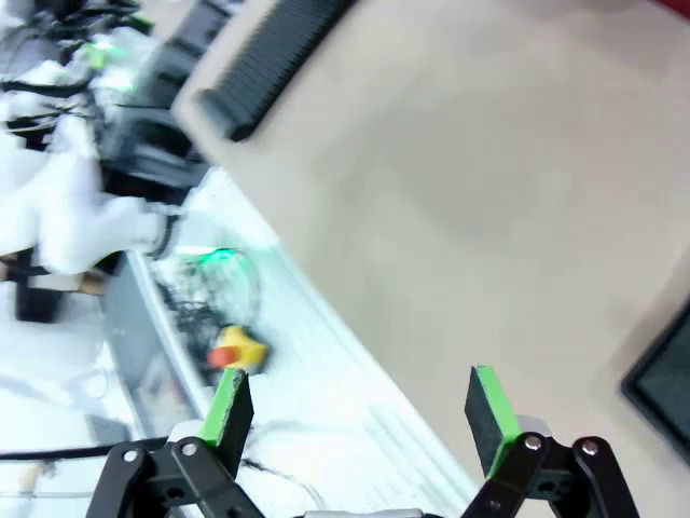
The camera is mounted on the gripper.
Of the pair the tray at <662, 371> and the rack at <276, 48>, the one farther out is the rack.
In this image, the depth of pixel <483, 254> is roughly 40 centimeters.
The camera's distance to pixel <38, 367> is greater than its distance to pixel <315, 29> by 159 centimeters.
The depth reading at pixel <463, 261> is 41 centimeters.
